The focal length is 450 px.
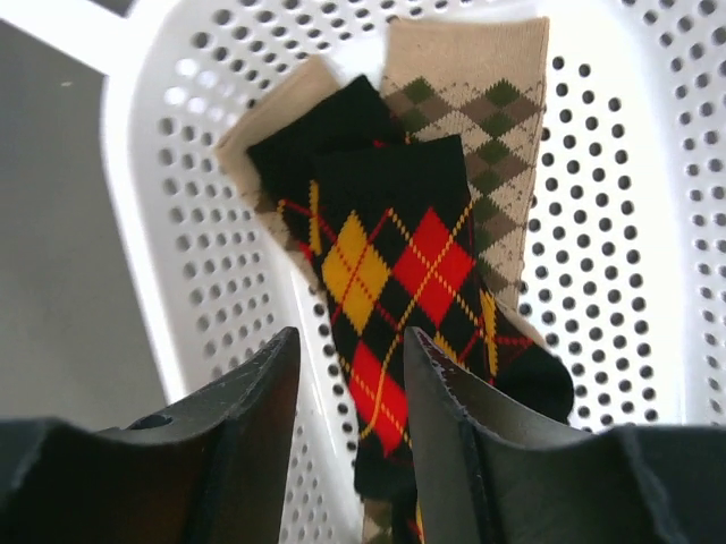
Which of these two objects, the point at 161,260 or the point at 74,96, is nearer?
the point at 161,260

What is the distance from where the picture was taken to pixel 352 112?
21.0cm

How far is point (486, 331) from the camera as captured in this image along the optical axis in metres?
0.211

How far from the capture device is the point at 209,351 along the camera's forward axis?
185mm

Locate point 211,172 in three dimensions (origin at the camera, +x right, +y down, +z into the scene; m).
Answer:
(-0.066, -0.044, 0.196)

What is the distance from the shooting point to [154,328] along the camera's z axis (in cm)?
16.7

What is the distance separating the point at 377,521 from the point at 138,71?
0.818ft

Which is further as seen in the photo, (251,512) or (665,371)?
(665,371)

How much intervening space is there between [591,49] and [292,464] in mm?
245

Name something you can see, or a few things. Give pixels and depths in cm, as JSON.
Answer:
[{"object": "beige sock", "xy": [488, 113], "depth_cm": 20.7}, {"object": "white basket", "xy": [193, 227], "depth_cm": 18.3}]

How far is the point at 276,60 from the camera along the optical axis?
0.647 feet

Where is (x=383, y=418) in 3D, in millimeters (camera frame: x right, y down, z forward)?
(11, 71, 219)

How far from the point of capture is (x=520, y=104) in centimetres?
20.3

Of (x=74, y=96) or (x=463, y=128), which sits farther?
(x=74, y=96)

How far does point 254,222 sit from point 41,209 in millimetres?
165

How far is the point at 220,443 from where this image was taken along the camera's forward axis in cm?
6.2

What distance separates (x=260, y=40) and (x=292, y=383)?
0.140 metres

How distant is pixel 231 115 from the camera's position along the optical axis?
20.1 cm
